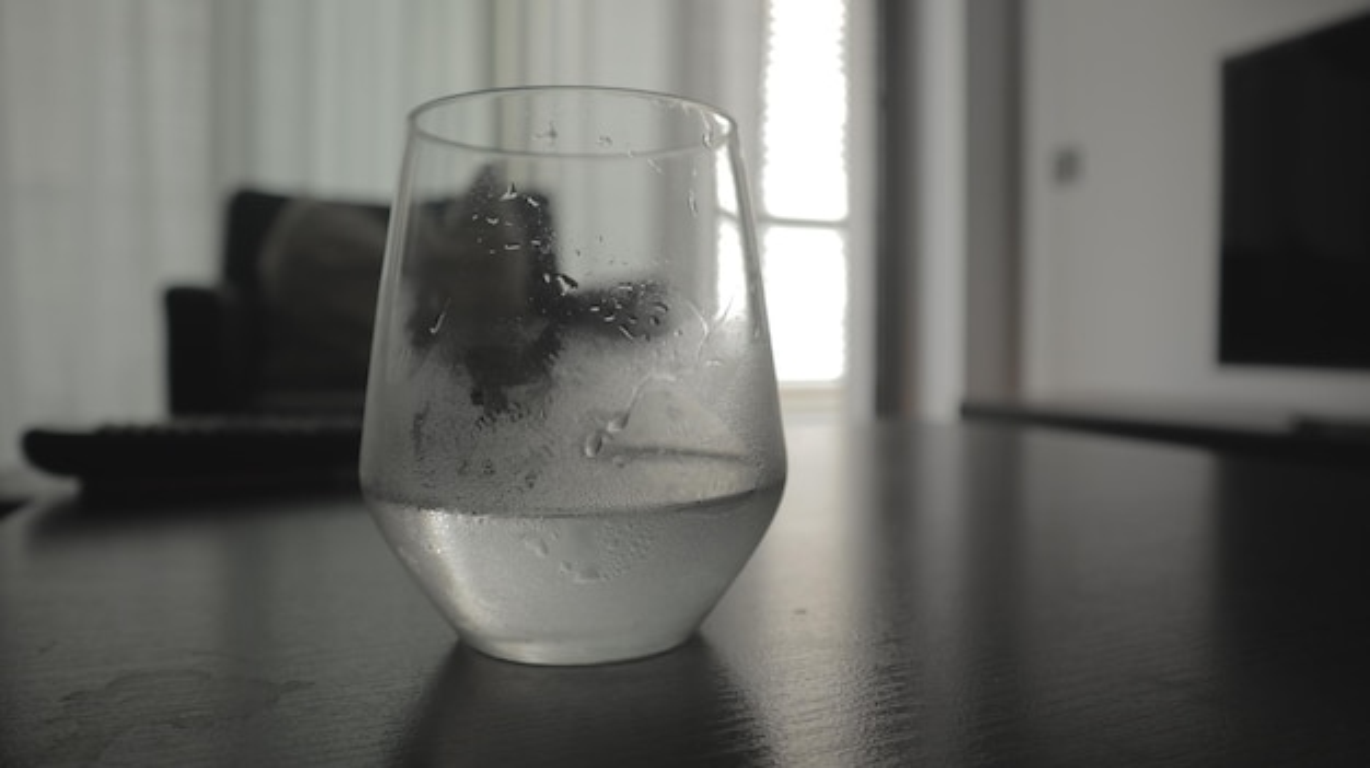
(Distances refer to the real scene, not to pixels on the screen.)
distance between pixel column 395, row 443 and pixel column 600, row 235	0.06 m
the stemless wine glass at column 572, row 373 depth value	0.25 m
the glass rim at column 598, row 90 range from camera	0.26 m
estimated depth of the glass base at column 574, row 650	0.26 m
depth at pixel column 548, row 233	0.25 m
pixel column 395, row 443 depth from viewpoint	0.26 m
